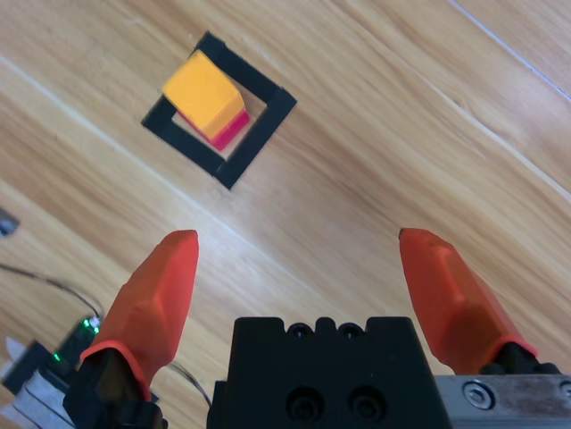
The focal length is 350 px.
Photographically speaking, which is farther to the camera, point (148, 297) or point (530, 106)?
point (530, 106)

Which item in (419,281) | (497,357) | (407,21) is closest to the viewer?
(497,357)

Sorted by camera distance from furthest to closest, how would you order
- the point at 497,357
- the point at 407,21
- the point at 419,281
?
the point at 407,21
the point at 419,281
the point at 497,357

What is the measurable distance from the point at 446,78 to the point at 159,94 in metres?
0.262

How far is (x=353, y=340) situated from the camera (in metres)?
0.077

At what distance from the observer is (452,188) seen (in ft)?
1.064

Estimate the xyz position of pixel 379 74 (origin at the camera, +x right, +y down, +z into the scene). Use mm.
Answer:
(85, -133, 315)

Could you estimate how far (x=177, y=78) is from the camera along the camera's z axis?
0.238 m

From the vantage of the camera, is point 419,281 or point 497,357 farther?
point 419,281

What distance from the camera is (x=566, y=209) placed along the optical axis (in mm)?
327

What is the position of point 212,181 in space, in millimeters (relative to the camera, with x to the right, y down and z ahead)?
(-67, -37, 322)

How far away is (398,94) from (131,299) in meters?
0.298

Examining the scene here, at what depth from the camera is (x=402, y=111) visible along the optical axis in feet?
1.044

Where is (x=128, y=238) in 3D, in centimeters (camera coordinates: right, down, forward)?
(-14.6, 1.5, 32.5)

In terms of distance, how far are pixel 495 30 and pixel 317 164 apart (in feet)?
0.658

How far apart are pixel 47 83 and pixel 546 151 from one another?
46.3 cm

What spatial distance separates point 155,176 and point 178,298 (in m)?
0.233

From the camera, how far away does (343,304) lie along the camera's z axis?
333 millimetres

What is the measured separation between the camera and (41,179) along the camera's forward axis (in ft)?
1.050

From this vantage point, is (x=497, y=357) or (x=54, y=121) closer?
(x=497, y=357)

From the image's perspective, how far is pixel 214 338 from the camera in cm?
33.4

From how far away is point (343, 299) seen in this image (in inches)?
13.08

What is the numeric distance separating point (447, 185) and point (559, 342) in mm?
192
